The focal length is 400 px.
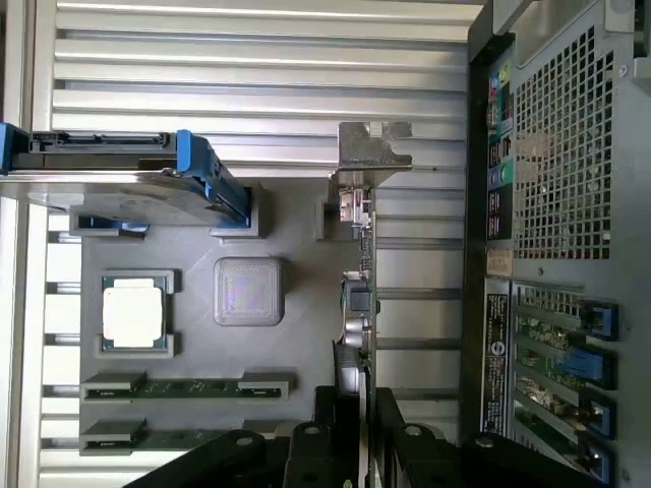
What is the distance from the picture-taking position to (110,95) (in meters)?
0.313

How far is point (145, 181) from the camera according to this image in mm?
162

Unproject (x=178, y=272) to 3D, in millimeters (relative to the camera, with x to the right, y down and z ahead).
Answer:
(-111, 18, 304)

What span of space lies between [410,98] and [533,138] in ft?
0.374

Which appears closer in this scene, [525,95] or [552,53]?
[552,53]

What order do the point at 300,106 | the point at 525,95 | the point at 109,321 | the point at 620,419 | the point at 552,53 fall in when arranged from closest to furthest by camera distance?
the point at 620,419 → the point at 552,53 → the point at 525,95 → the point at 109,321 → the point at 300,106

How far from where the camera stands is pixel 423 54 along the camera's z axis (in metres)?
0.320

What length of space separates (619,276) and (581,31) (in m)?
0.121

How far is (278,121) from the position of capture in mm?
316

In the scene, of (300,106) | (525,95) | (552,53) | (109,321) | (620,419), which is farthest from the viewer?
(300,106)

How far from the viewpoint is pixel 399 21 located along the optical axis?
1.049ft

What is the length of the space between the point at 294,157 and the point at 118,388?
21.3 cm

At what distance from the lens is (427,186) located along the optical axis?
31.9 centimetres

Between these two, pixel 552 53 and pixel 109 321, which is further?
pixel 109 321

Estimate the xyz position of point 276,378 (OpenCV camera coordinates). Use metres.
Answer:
(-0.035, 0.095, 0.291)

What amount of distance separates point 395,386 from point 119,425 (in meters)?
0.208

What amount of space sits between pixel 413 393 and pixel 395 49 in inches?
10.84

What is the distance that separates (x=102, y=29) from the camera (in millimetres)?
314

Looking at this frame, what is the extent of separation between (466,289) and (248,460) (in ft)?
0.796

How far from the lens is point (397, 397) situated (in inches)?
12.33

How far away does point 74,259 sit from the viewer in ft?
1.005

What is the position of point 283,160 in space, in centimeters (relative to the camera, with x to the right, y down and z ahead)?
(-3.3, -7.0, 31.6)
